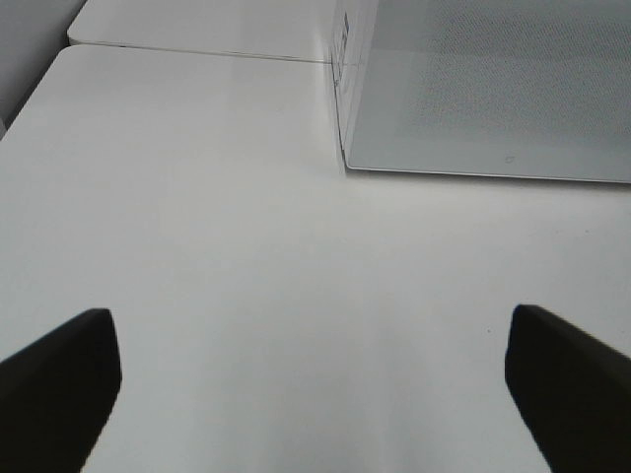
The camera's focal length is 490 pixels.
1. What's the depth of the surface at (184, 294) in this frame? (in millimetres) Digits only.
402
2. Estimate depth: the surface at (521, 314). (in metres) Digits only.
0.117
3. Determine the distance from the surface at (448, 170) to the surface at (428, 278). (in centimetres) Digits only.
13.3
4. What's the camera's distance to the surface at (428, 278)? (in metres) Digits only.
0.432
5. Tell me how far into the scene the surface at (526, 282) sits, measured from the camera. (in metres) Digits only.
0.436
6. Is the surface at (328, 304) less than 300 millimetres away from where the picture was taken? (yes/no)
No.
